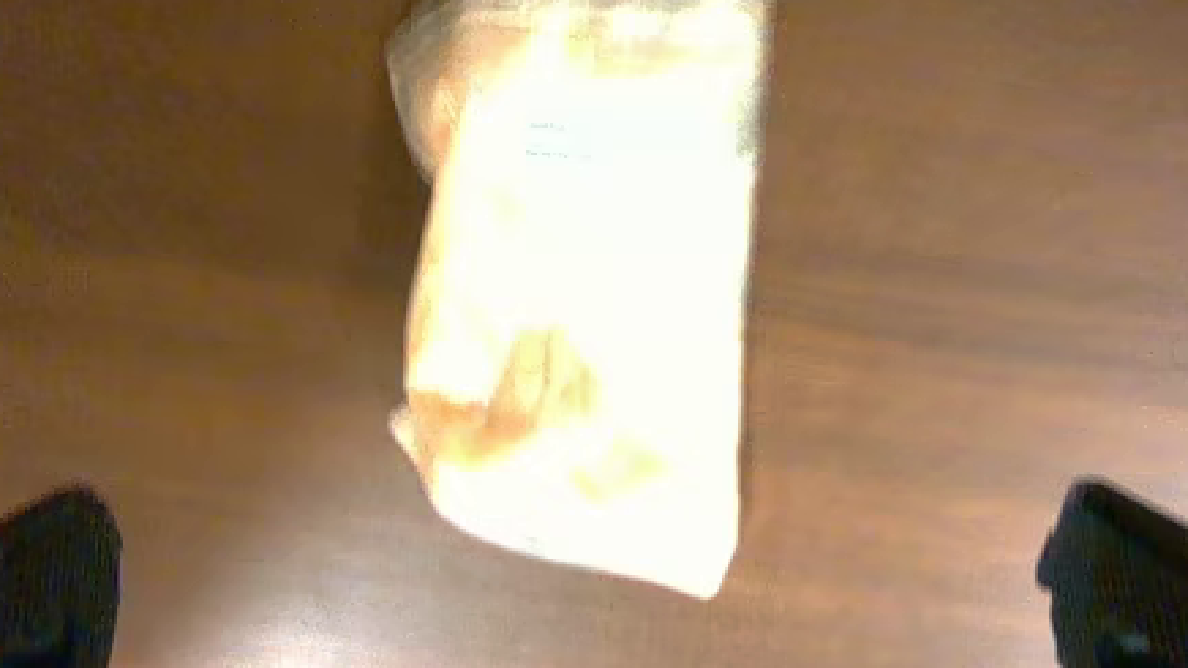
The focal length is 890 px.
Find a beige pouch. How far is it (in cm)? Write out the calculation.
Pixel: (579, 80)
Edges: (418, 270), (741, 290)
Size in pixels = sqrt((741 - 418)^2 + (290 - 270)^2) = 324 px
Real size: about 11.6 cm
Distance from the camera = focal length * real size / size in pixels = 890 * 11.6 / 324 = 31.9 cm
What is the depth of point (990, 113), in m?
0.312
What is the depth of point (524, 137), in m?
0.318
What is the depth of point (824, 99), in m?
0.319
